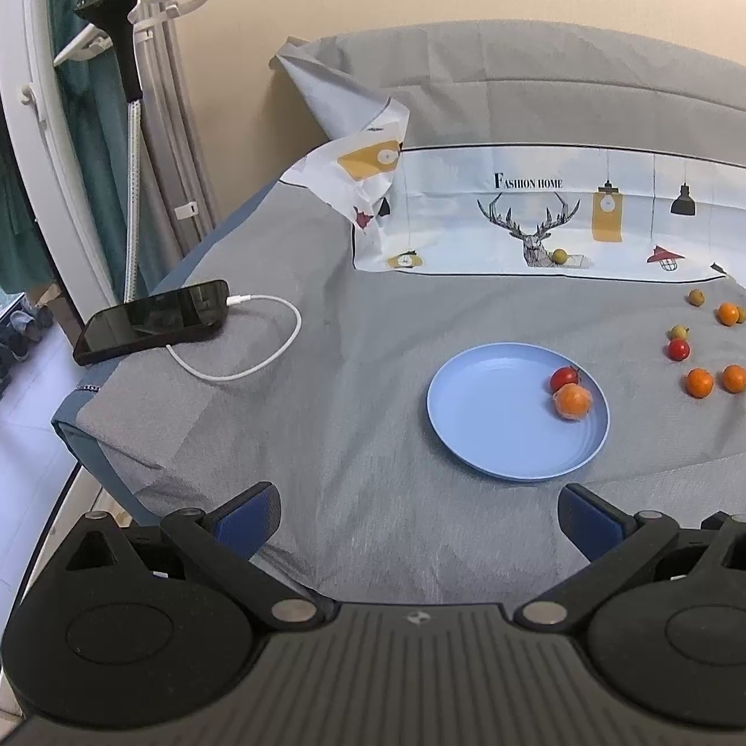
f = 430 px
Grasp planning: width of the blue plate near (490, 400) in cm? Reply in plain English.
My estimate is 19.5 cm.
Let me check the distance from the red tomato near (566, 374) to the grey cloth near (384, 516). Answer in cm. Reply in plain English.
Best guess: 25.2 cm.
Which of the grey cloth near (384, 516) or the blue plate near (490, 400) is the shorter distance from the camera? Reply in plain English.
The grey cloth is nearer the lens.
